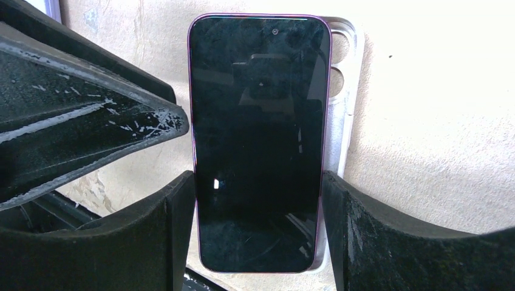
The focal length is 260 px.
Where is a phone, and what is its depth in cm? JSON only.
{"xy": [258, 121], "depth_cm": 13.9}
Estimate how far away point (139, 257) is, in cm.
7.7
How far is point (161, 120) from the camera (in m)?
0.118
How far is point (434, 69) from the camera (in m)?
0.123
